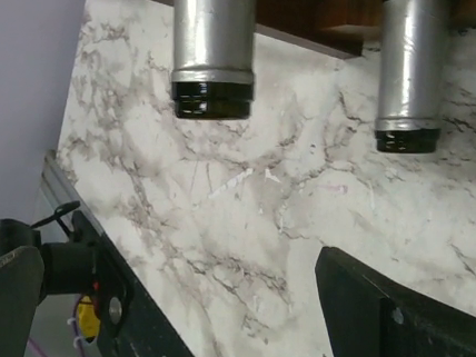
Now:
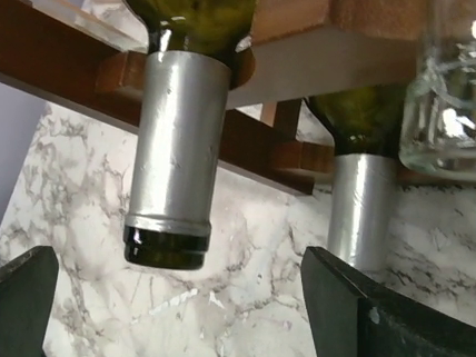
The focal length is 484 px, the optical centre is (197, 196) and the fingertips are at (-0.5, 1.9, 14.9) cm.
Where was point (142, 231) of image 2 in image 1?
[188, 84]
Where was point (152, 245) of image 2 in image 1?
[199, 96]
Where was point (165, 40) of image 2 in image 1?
out of view
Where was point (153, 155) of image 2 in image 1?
[189, 8]
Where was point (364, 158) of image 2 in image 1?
out of view
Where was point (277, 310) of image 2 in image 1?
[332, 176]
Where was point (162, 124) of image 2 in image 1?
out of view
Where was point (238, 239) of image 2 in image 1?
[289, 113]
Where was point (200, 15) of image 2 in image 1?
out of view
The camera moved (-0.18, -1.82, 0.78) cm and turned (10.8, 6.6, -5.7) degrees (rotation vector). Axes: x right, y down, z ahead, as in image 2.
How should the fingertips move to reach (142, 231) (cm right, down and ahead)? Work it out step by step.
Same point in image 1: (188, 84)
Lens distortion: small
With the camera's turn undone = (188, 84) rotated by (-10.8, -6.6, 5.7) degrees = (139, 174)
Shift in y = 174 - 231 = -57 px
Pixels from centre = 174 - 196 = -22 px
Depth = (focal length * move down - pixels from centre * move ahead) / shift = (484 * (-1.82) - (-22) * 0.78) / (-57) = (-880.88 - (-17.16)) / (-57) = -863.72 / (-57) = 15.2 cm
Right of the camera = (x - centre x) * depth / focal length = (142 - 197) * 15.2 / 484 = -1.7 cm
Down from the camera = (y - centre y) * depth / focal length = (231 - 196) * 15.2 / 484 = 1.1 cm
From the fingertips = (right, down, depth) - fingertips = (-1.7, 1.1, 15.2) - (-0.5, 1.9, 14.9) = (-1.2, -0.8, 0.3) cm
Would closing now pinch that exact spot? maybe
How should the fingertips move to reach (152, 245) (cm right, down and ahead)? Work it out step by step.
Same point in image 1: (199, 96)
Lens distortion: small
With the camera's turn undone = (199, 96) rotated by (-10.8, -6.6, 5.7) degrees = (149, 186)
Shift in y = 186 - 245 = -59 px
Pixels from centre = 186 - 196 = -10 px
Depth = (focal length * move down - pixels from centre * move ahead) / shift = (484 * (-1.82) - (-10) * 0.78) / (-59) = (-880.88 - (-7.8)) / (-59) = -873.08 / (-59) = 14.8 cm
Right of the camera = (x - centre x) * depth / focal length = (152 - 197) * 14.8 / 484 = -1.4 cm
Down from the camera = (y - centre y) * depth / focal length = (245 - 196) * 14.8 / 484 = 1.5 cm
From the fingertips = (right, down, depth) - fingertips = (-1.4, 1.5, 14.8) - (-0.5, 1.9, 14.9) = (-0.9, -0.4, -0.1) cm
Would closing now pinch that exact spot? yes
